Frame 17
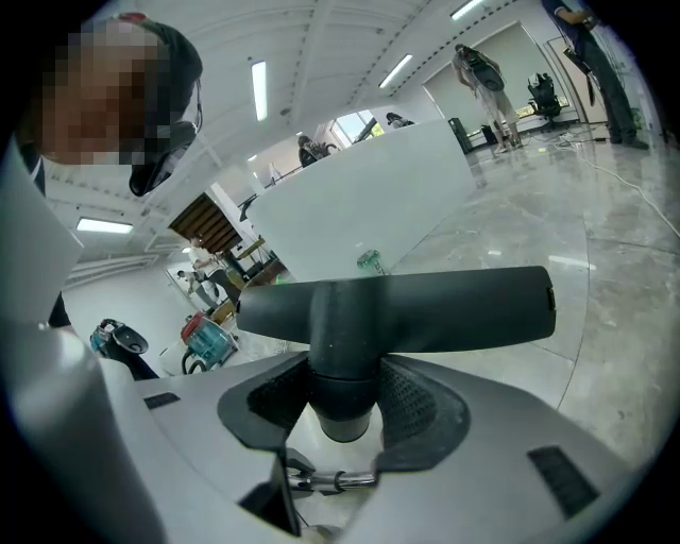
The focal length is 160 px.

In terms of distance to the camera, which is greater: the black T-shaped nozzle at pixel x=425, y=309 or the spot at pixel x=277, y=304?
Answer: The more distant is the spot at pixel x=277, y=304.
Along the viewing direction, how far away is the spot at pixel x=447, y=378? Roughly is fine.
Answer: The camera is 61 millimeters from the spot at pixel x=447, y=378.
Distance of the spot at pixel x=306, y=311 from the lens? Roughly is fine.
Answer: Close to 108 millimeters.
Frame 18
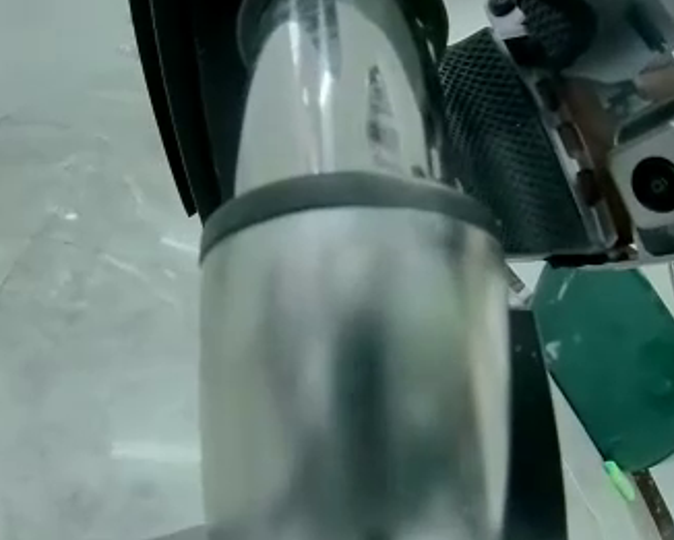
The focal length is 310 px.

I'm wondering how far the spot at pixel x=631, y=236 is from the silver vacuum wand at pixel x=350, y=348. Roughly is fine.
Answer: It's about 116 millimeters.
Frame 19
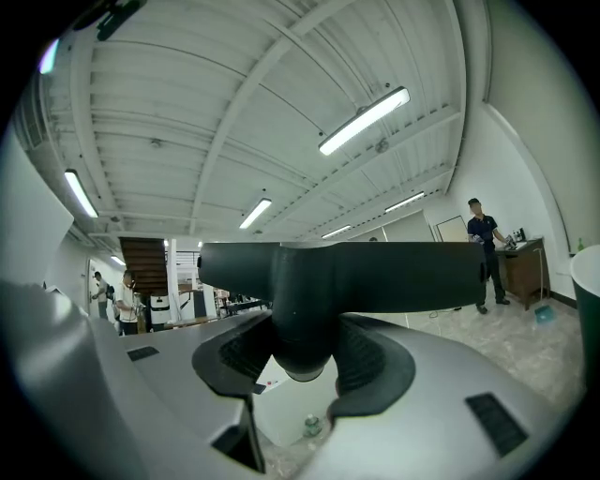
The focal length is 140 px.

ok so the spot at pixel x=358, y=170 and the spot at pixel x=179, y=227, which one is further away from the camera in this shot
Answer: Farther: the spot at pixel x=179, y=227
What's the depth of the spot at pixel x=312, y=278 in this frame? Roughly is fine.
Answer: That's 93 millimeters.
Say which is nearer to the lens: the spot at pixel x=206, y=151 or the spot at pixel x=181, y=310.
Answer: The spot at pixel x=206, y=151, it seems.
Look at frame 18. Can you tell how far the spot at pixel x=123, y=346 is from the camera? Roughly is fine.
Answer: Somewhere near 307 millimeters.
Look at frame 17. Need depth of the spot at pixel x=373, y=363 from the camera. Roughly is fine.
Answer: Somewhere near 91 millimeters.
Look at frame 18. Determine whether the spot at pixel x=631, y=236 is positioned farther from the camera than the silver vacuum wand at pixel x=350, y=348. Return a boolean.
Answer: True
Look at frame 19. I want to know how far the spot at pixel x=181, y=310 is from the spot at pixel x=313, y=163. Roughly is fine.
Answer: Estimated: 4304 millimeters.
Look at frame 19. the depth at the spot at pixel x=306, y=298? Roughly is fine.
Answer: Estimated at 91 millimeters.
